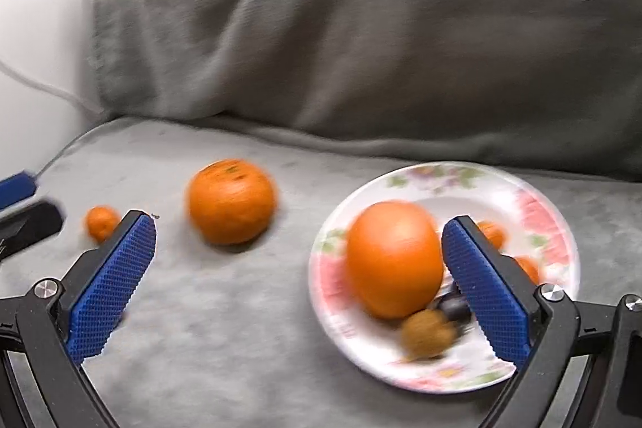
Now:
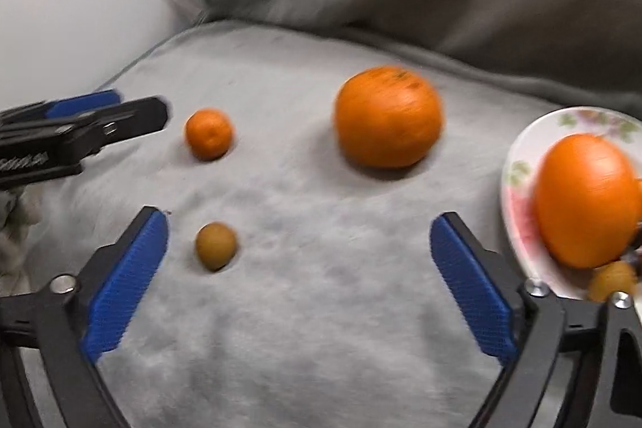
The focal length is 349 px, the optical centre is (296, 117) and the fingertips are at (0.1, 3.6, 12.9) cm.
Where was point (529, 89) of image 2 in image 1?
[377, 151]
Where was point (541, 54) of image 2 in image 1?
[383, 118]
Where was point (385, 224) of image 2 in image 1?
[229, 289]
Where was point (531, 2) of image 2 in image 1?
[360, 76]
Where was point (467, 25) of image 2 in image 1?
[311, 104]
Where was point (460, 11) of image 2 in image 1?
[304, 92]
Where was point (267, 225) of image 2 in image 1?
[144, 295]
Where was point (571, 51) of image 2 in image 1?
[410, 111]
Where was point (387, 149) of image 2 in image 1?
[222, 231]
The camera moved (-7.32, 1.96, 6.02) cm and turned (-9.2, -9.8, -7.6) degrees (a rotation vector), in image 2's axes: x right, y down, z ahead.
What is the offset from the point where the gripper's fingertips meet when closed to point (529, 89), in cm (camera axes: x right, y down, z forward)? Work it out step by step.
Same point in image 1: (377, 151)
Lens distortion: too large to triangulate
Depth by eye: about 26.3 cm
Right of the camera: about 21.0 cm
Down from the camera: about -2.5 cm
Offset = (right, down, depth) - fingertips = (21.0, -2.5, 26.3) - (0.1, 3.6, 12.9) = (20.9, -6.1, 13.4) cm
Between the fingers? no
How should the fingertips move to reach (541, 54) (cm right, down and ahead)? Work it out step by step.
Same point in image 1: (383, 118)
Lens distortion: too large to triangulate
Depth by eye: about 24.2 cm
Right of the camera: about 21.1 cm
Down from the camera: about -5.4 cm
Offset = (right, down, depth) - fingertips = (21.1, -5.4, 24.2) - (0.1, 3.6, 12.9) = (21.0, -9.0, 11.3) cm
Between the fingers? no
